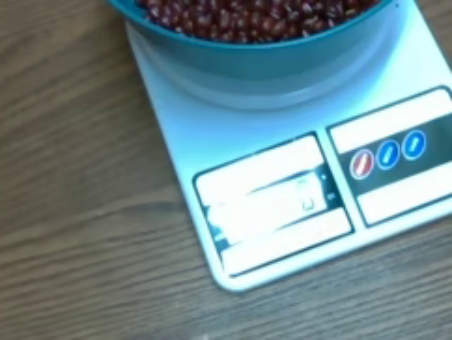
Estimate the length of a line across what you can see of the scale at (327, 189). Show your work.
True size ≈ 15.3 cm
Edge pixels: (171, 164), (448, 67)
Size in the image = √((448 − 171)² + (164 − 67)²) = 293 px
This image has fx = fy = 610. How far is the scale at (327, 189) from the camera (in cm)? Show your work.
Distance from the camera = focal length × true size / size in the image = 610 × 15.3 / 293 = 31.9 cm
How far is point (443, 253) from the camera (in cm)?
31.3
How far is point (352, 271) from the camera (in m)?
0.31
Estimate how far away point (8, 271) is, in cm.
32.3
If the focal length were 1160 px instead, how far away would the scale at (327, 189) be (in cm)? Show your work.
Distance from the camera = focal length × true size / size in the image = 1160 × 15.3 / 293 = 60.6 cm
